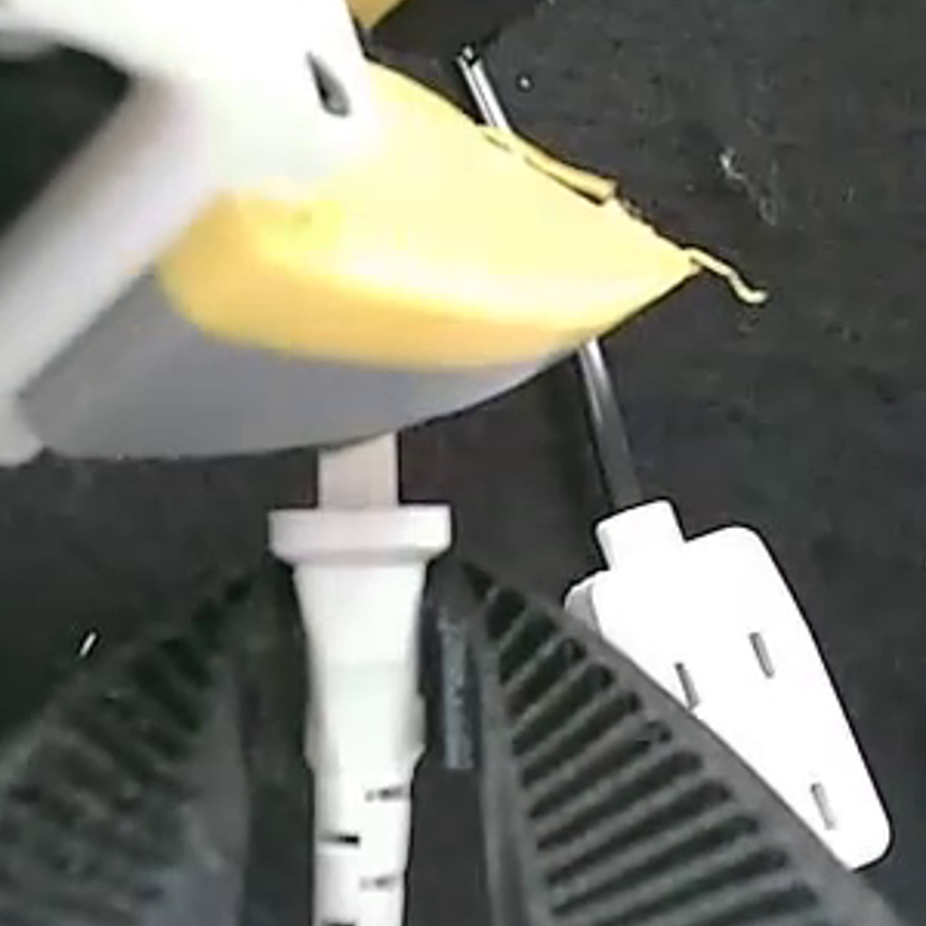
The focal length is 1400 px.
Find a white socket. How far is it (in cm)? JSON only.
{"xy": [736, 674], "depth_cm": 19.1}
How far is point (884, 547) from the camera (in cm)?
22.3
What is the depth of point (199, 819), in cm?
9.6
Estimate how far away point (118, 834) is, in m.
0.092
